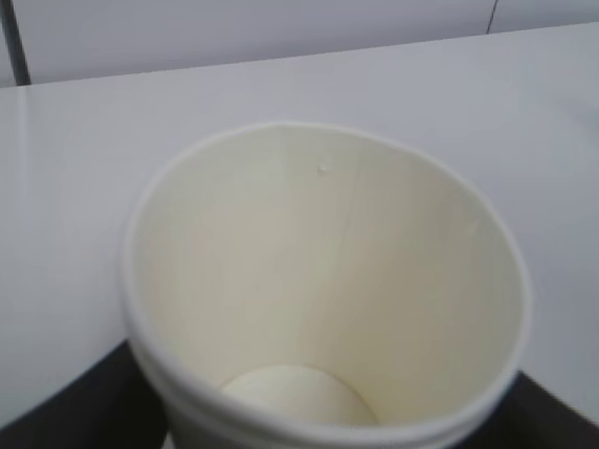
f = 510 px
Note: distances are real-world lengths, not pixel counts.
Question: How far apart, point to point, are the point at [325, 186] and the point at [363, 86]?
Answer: Approx. 24.3 cm

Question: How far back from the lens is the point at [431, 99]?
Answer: Approx. 33.3 cm

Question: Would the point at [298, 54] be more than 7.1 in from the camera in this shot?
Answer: Yes

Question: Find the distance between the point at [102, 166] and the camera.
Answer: Approx. 24.2 cm

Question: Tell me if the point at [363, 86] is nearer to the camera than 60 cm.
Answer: Yes

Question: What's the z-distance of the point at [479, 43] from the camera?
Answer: Approx. 43.0 cm

